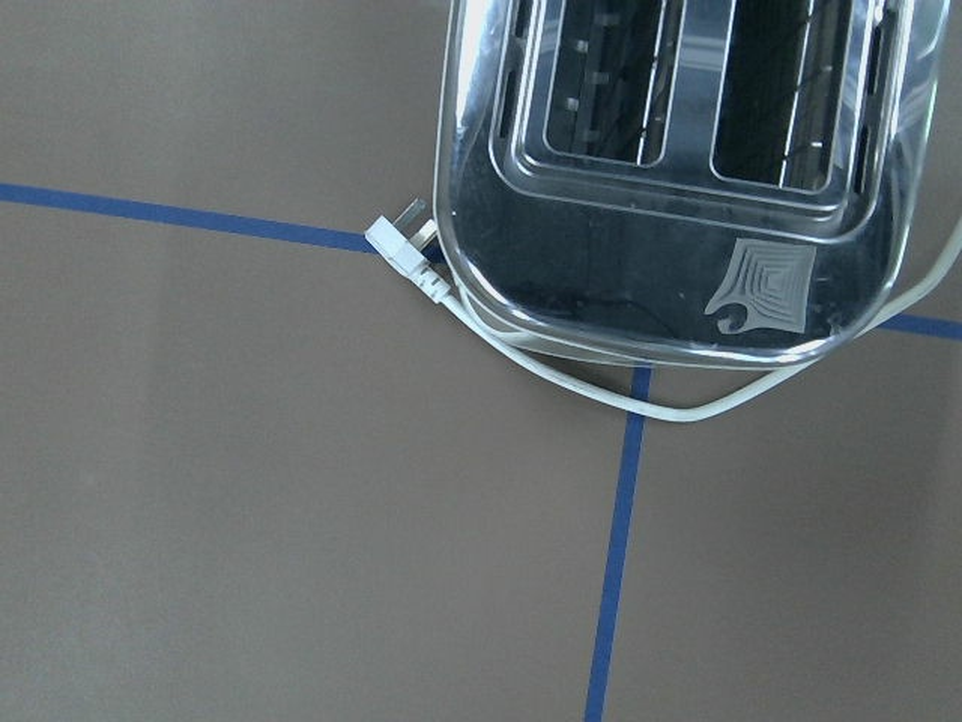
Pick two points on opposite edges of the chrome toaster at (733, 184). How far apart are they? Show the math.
Real span: about 14.7 cm
Endpoints: (436, 184), (917, 184)
Apparent span = 917 - 436 = 481 px
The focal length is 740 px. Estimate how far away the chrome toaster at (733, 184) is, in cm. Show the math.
Depth = focal length * real span / apparent span = 740 * 14.7 / 481 = 22.6 cm
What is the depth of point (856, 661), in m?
0.408
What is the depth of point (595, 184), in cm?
21.9
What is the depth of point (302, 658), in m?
0.397
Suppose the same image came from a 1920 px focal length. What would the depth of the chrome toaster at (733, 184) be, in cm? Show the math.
Depth = focal length * real span / apparent span = 1920 * 14.7 / 481 = 58.7 cm
